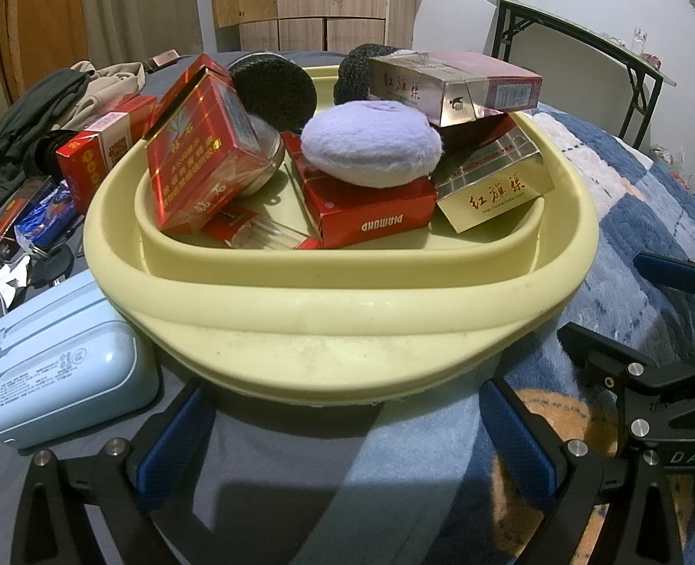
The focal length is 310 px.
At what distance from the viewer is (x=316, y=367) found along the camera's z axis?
2.76 inches

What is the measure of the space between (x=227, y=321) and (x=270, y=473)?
0.056 metres

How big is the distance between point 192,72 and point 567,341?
0.713 feet

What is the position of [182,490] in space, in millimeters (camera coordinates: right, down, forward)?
(-58, 72, 81)

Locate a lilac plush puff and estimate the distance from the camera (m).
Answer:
[372, 144], 0.107 m

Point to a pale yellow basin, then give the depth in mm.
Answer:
(350,324), 76 mm

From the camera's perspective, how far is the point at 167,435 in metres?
0.071

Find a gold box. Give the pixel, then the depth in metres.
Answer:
(496, 187), 0.130 metres

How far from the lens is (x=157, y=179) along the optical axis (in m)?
0.120

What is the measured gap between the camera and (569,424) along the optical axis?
93 mm

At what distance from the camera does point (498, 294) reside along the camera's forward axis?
0.079 metres

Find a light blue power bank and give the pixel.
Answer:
[66,359]

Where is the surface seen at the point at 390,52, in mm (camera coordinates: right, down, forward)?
(27, -143, 155)

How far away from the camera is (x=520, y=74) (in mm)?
129

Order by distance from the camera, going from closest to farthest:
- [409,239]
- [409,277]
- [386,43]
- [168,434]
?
[168,434] → [409,277] → [409,239] → [386,43]

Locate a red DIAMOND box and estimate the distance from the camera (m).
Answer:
(375, 212), 0.131 m

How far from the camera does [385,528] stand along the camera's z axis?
7.7 centimetres

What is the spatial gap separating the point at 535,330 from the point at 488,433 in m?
0.054

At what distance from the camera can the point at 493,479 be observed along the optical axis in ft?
0.278

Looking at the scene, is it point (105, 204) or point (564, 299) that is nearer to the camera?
point (564, 299)

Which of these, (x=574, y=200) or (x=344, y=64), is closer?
(x=574, y=200)

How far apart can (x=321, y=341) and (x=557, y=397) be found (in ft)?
0.338
